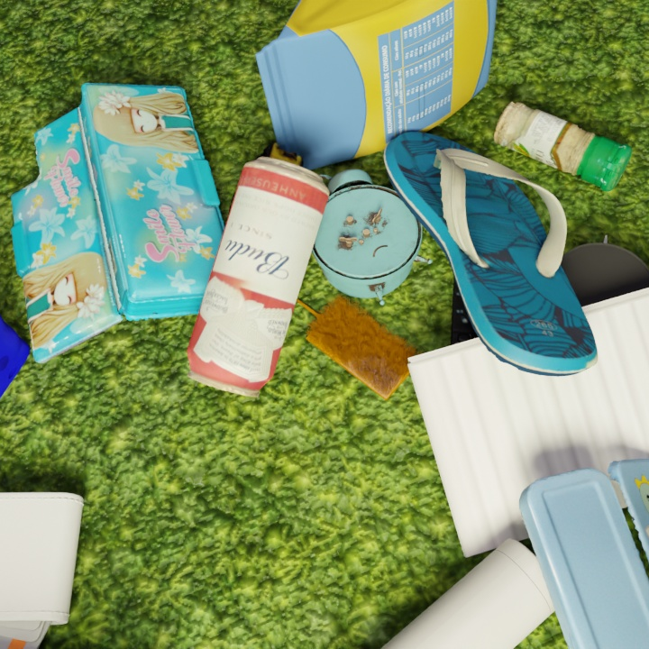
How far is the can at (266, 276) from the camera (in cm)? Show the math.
Edge pixels: (292, 163), (221, 390)
True size across the view ≈ 17.6 cm
Size in pixels = √((292 - 221)² + (390 - 163)²) = 238 px
Focal length ≈ 830 px
Distance = focal length · true size / size in pixels = 830 · 17.6 / 238 = 61.4 cm
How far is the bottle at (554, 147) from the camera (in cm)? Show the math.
Edge pixels: (499, 117), (623, 172)
True size across the view ≈ 11.5 cm
Size in pixels = √((623 - 499)² + (172 - 117)²) = 136 px
Distance = focal length · true size / size in pixels = 830 · 11.5 / 136 = 70.2 cm
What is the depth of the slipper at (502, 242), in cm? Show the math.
Edge pixels: (425, 132), (562, 375)
True size across the view ≈ 20.4 cm
Size in pixels = √((562 - 425)² + (375 - 132)²) = 279 px
Distance = focal length · true size / size in pixels = 830 · 20.4 / 279 = 60.7 cm
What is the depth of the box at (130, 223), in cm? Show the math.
Edge pixels: (86, 83), (85, 341)
True size across the view ≈ 21.4 cm
Size in pixels = √((86 - 85)² + (341 - 83)²) = 258 px
Distance = focal length · true size / size in pixels = 830 · 21.4 / 258 = 68.8 cm
